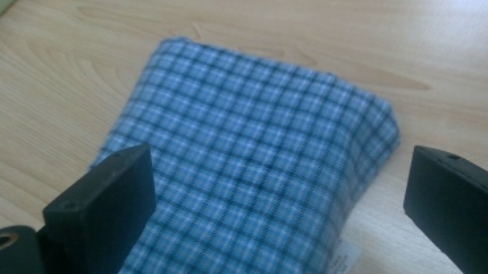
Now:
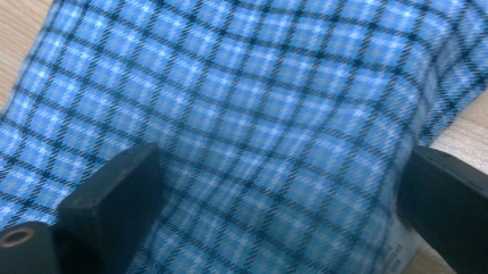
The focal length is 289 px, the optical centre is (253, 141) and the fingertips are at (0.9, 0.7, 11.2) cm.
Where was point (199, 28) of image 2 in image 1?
[216, 109]
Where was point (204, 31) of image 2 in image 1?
[219, 110]
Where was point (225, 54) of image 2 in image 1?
[231, 124]
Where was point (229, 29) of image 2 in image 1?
[234, 109]
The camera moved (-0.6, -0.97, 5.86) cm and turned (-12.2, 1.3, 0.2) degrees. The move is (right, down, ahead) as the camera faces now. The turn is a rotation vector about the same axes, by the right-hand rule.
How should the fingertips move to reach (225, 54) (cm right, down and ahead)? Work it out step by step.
Match in image 1: (231, 124)
Lens distortion: small
With the camera's turn undone = (231, 124) rotated by (12.2, -1.3, -0.2) degrees = (223, 60)
Disparity in y = 60 − 54 = 6 px, too small to triangulate
Depth ≈ 11.9 cm
Right of the camera = (x − centre x) × depth / focal length = (225 − 253) × 11.9 / 289 = -1.2 cm
Down from the camera = (y − centre y) × depth / focal length = (54 − 141) × 11.9 / 289 = -3.6 cm
Offset = (right, down, depth) − fingertips = (-1.2, -3.6, 11.9) − (0.9, 0.7, 11.2) = (-2.1, -4.3, 0.7) cm
Between the fingers? no
